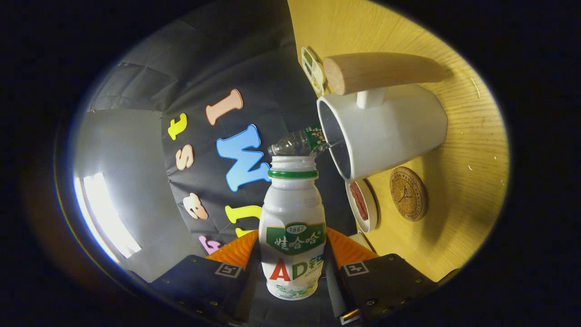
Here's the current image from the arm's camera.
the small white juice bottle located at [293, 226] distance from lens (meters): 0.097
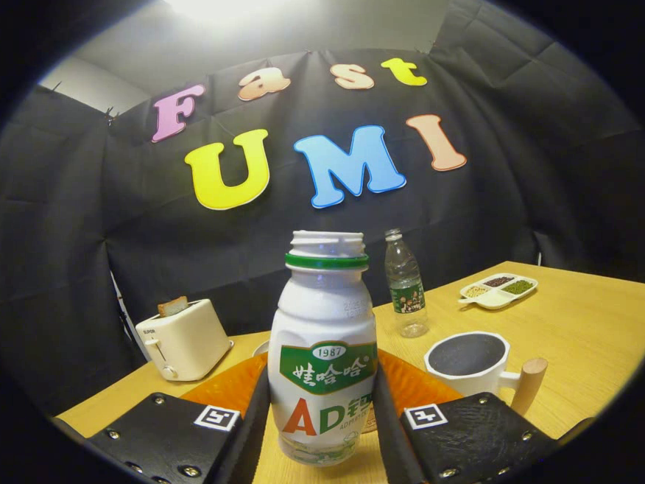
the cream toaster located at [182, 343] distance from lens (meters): 0.366
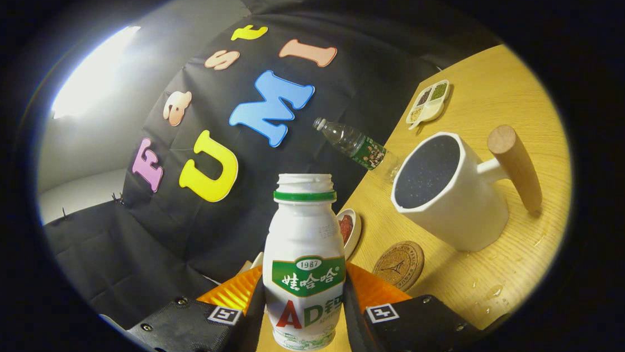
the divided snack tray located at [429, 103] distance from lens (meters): 0.385
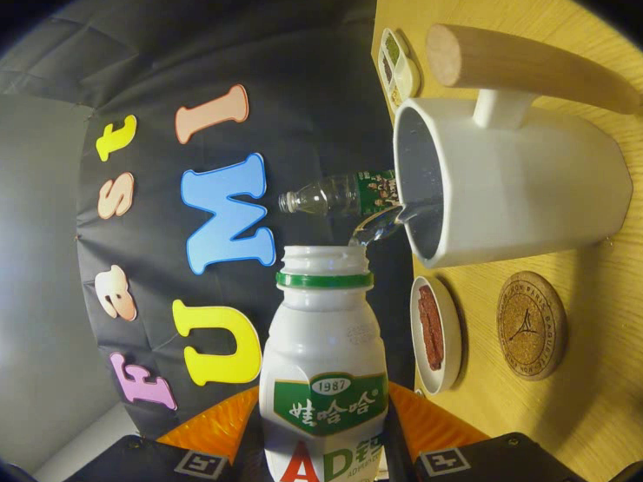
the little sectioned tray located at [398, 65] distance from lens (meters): 0.371
